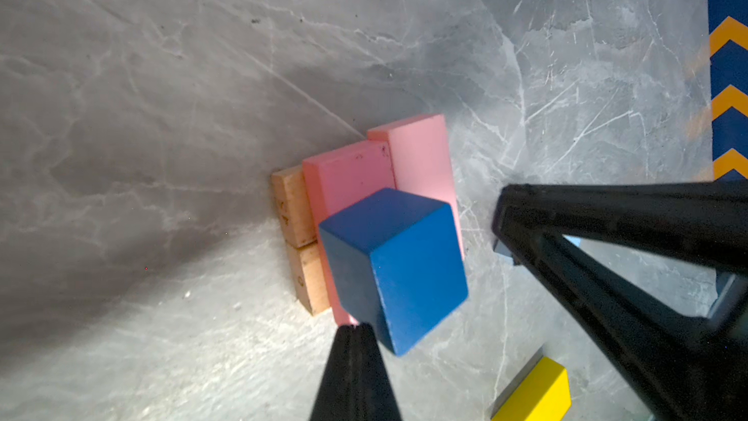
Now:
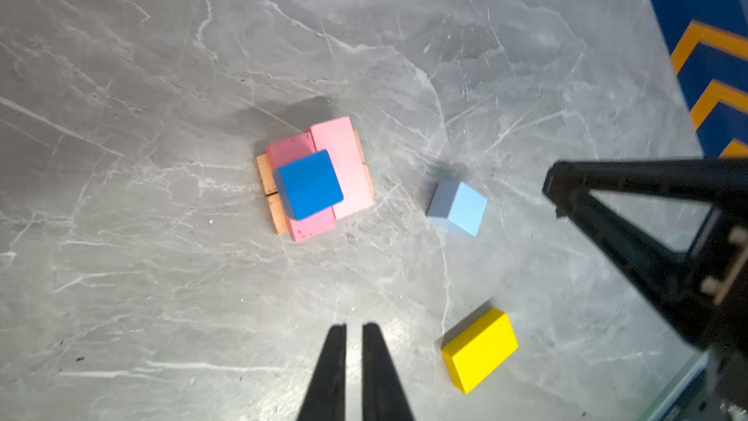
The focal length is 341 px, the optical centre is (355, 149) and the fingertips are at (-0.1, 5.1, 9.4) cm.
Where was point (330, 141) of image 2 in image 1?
[415, 157]
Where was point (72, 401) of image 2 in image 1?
out of view
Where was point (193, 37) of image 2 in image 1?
out of view
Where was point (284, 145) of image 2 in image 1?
[345, 167]
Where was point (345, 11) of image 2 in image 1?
out of view
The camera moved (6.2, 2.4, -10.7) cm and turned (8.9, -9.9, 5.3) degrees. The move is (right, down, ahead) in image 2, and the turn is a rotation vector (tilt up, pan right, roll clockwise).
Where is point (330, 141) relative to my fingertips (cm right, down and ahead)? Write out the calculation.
Same point in image 1: (415, 157)
Lens distortion: small
Corrected for the turn = (415, 157) rotated by (-8.9, 9.9, -5.3) degrees = (483, 204)
Parallax in x = 483 - 330 = 153 px
Pixels from centre = 483 - 355 = 128 px
Depth = (focal length · move right - pixels from centre · move ahead) / parallax = (341 · 6.2 - 128 · (-10.7)) / 153 = (2114.2 - (-1369.6)) / 153 = 3483.8 / 153 = 22.8 cm
Right of the camera = (x - centre x) · depth / focal length = (330 - 355) · 22.8 / 341 = -1.7 cm
Down from the camera = (y - centre y) · depth / focal length = (141 - 149) · 22.8 / 341 = -0.5 cm
Offset = (right, down, depth) - fingertips = (-1.7, -0.5, 22.8) - (-0.1, 5.1, 9.4) = (-1.6, -5.6, 13.4) cm
Between the fingers? no
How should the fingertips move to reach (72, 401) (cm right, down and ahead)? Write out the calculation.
Same point in image 1: out of view, so can't triangulate
Depth by eye ≈ 18.7 cm
Right of the camera ≈ -15.5 cm
Down from the camera ≈ 13.0 cm
Offset = (right, down, depth) - fingertips = (-15.5, 13.0, 18.7) - (-0.1, 5.1, 9.4) = (-15.4, 7.9, 9.3) cm
Between the fingers? no
